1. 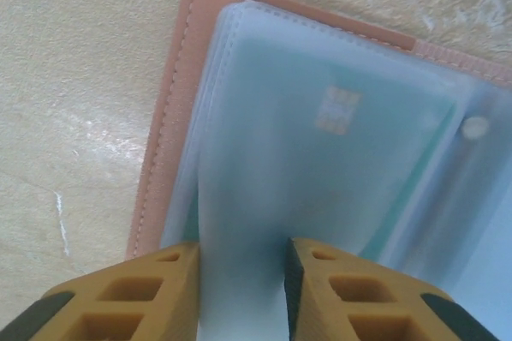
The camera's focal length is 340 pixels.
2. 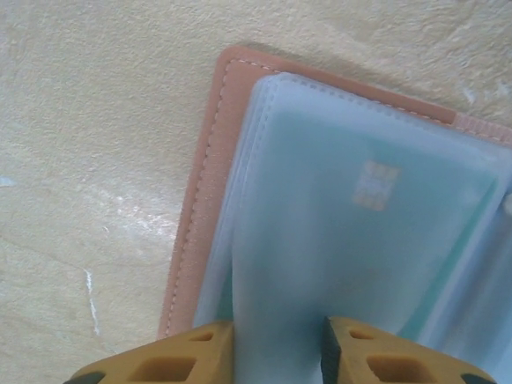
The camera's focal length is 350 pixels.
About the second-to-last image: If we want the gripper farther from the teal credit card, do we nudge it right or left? Left.
